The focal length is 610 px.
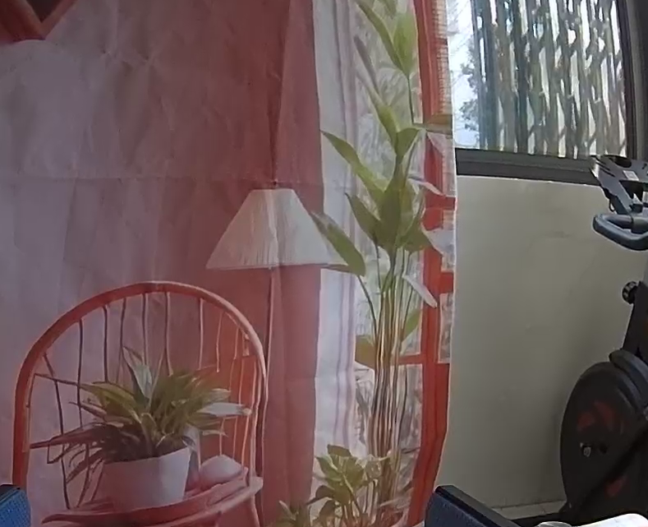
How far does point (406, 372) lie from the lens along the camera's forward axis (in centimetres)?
120.8

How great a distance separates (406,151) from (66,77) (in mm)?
657

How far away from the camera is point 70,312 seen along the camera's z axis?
742 mm

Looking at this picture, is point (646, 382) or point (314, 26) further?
point (646, 382)

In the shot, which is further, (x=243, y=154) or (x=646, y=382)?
(x=646, y=382)

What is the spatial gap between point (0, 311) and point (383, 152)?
0.718 m

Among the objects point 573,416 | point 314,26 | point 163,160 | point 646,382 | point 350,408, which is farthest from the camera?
point 573,416

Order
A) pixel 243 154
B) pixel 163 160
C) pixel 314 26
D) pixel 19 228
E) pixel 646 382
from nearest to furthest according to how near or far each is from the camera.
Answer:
1. pixel 19 228
2. pixel 163 160
3. pixel 243 154
4. pixel 314 26
5. pixel 646 382

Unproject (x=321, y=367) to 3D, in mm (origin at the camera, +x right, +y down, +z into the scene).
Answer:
(-3, 179, 1061)

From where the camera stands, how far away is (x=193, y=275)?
2.831 feet

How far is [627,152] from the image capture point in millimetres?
1851

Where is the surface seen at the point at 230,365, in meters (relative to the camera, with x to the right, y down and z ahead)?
(-0.142, 0.155, 0.923)

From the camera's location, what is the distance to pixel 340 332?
3.541 ft

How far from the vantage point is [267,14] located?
0.923 m

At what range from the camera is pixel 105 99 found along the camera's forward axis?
0.757 m

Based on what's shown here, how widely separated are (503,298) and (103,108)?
126.3cm

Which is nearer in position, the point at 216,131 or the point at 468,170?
the point at 216,131

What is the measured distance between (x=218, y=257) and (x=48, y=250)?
257 millimetres

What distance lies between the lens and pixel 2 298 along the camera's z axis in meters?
0.681

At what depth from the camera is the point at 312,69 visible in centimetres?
99.2

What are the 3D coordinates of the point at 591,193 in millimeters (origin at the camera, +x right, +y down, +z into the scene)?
(800, -224, 1707)

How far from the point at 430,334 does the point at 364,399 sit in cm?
21.5

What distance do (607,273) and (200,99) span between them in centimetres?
136.7
